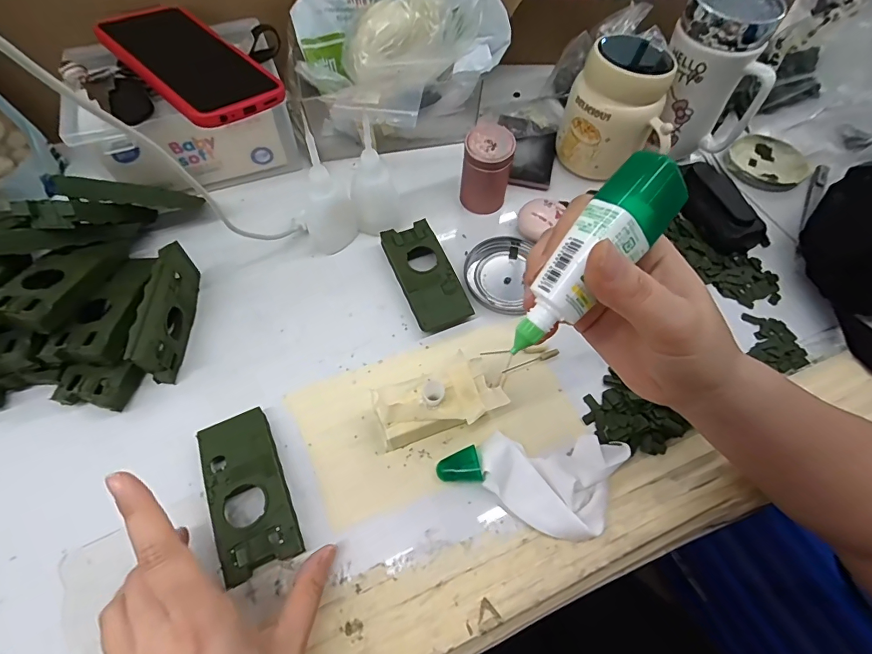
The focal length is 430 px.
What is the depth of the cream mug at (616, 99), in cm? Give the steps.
Endpoints: (605, 36), (605, 181)
True span ~ 13.8 cm
Span in the image = 181 - 36 = 145 px
Depth = focal length * true span / span in the image = 430 * 13.8 / 145 = 40.9 cm
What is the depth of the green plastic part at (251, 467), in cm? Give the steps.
Endpoints: (224, 420), (262, 565)
True span ~ 10.1 cm
Span in the image = sqrt((262 - 224)**2 + (565 - 420)**2) = 150 px
Depth = focal length * true span / span in the image = 430 * 10.1 / 150 = 29.0 cm
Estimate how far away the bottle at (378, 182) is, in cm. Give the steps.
Endpoints: (364, 116), (396, 228)
True span ~ 10.2 cm
Span in the image = sqrt((396 - 364)**2 + (228 - 116)**2) = 116 px
Depth = focal length * true span / span in the image = 430 * 10.2 / 116 = 37.8 cm
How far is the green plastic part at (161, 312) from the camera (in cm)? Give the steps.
Endpoints: (186, 252), (146, 372)
True span ~ 9.9 cm
Span in the image = sqrt((186 - 146)**2 + (372 - 252)**2) = 126 px
Depth = focal length * true span / span in the image = 430 * 9.9 / 126 = 33.8 cm
